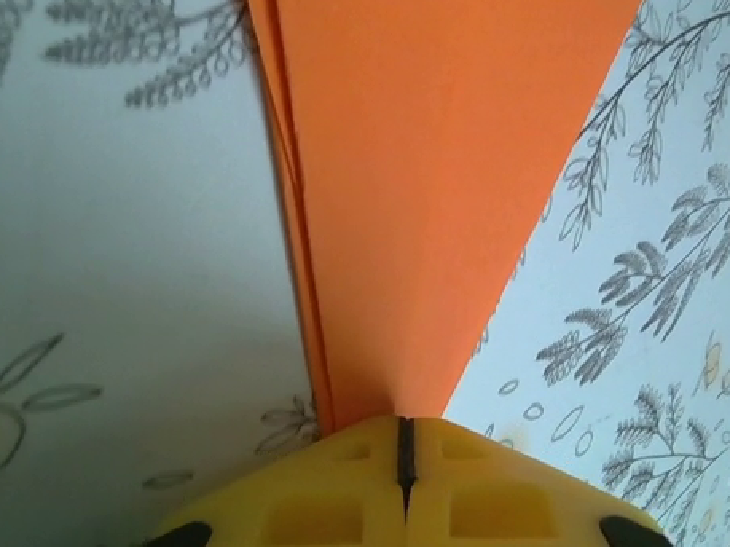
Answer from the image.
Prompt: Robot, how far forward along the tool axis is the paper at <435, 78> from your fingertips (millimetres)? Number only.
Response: 15

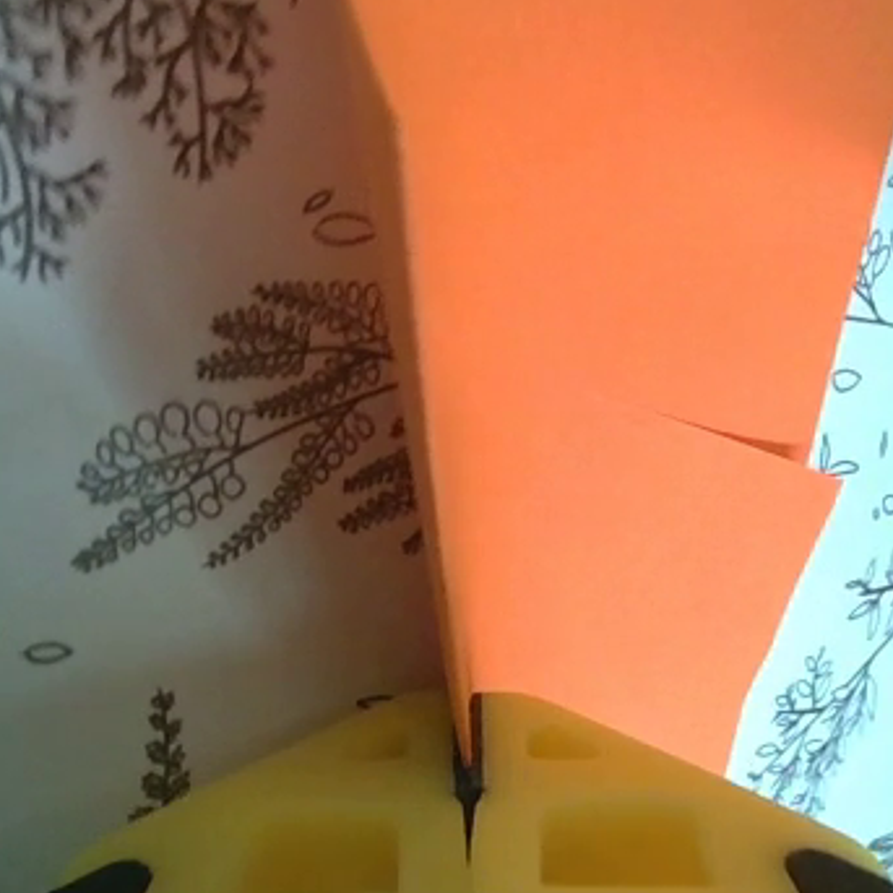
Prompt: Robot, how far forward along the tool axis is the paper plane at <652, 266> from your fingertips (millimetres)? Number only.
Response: 28

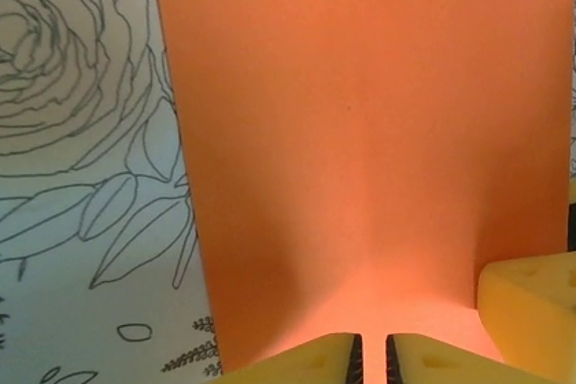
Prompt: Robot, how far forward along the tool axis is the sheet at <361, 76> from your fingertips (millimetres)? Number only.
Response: 30

